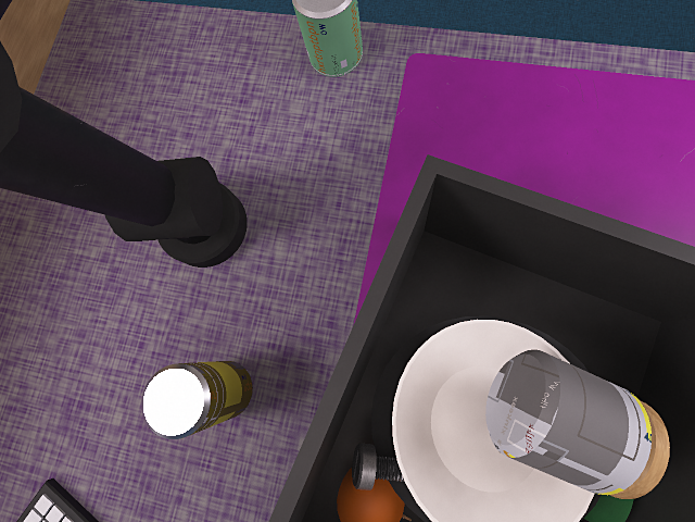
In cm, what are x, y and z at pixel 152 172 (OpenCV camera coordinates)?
(-17.1, -7.8, 36.4)

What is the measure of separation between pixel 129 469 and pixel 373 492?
29.8 cm

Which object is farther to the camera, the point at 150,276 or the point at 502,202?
the point at 150,276

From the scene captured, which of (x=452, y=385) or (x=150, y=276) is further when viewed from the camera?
(x=150, y=276)

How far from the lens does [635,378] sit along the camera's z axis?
1.450 feet

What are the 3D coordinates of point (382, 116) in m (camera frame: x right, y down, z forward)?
(0.046, -0.189, 0.544)

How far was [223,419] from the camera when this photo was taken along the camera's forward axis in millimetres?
425

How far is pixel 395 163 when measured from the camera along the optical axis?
0.528 meters

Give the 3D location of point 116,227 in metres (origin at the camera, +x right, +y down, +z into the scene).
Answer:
(-0.233, -0.033, 0.419)

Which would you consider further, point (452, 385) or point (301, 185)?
point (301, 185)

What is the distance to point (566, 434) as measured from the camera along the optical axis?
0.856ft

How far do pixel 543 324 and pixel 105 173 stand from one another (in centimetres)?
44.8

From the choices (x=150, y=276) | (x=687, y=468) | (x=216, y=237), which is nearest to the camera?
(x=687, y=468)

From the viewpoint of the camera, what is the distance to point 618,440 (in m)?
0.266

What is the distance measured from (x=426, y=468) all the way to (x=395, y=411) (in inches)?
2.00

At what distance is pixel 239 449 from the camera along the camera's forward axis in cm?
47.7

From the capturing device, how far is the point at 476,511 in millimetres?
321

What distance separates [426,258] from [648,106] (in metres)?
0.330

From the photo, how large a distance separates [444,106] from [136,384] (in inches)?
20.50

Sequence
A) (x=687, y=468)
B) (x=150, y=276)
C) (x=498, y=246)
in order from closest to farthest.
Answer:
(x=687, y=468) → (x=498, y=246) → (x=150, y=276)

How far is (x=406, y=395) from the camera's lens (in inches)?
13.20

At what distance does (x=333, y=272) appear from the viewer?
50.8 centimetres

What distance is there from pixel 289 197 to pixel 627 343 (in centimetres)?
42.4
